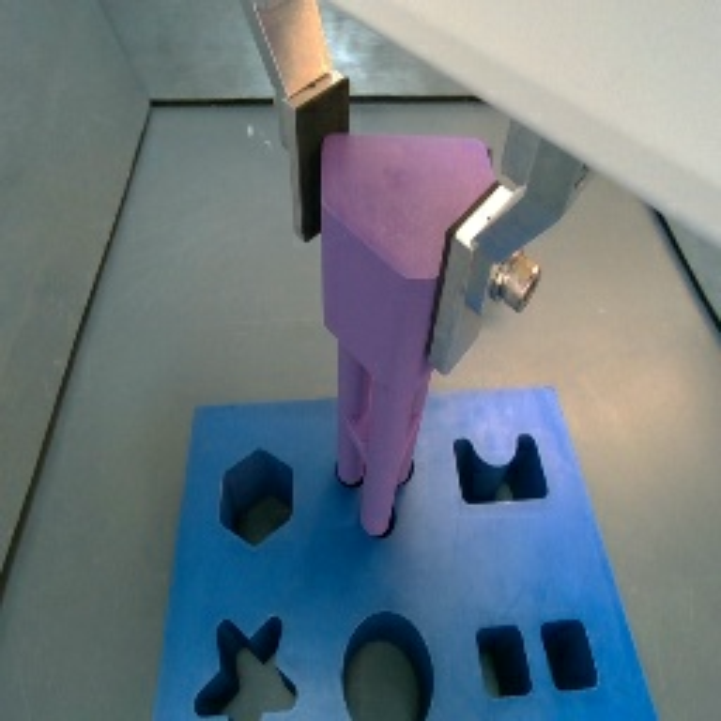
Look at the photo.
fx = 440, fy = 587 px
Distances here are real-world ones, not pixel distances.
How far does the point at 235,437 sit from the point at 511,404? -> Looks like 0.170 m.
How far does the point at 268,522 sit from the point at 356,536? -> Looks like 0.072 m.
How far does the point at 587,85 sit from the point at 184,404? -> Looks like 0.317 m.
